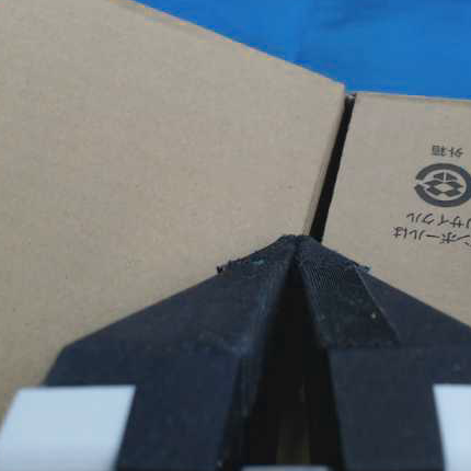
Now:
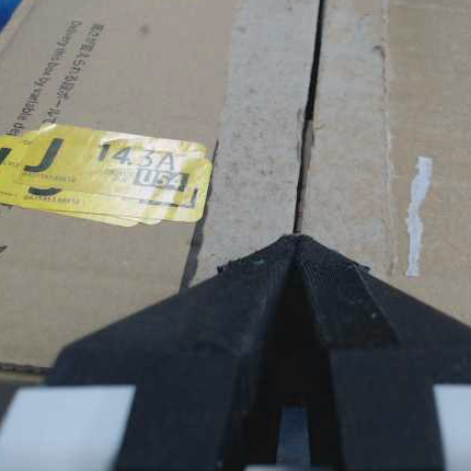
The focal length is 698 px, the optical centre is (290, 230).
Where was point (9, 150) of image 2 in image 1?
out of view
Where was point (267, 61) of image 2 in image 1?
out of view
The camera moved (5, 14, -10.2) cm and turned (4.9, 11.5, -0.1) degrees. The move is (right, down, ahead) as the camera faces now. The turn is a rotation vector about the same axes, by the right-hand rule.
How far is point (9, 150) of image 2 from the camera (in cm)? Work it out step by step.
Same point in image 1: out of view, so can't triangulate
Estimated depth: about 20.1 cm
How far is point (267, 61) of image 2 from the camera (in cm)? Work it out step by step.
Same point in image 1: out of view, so can't triangulate
Estimated depth: about 23.8 cm
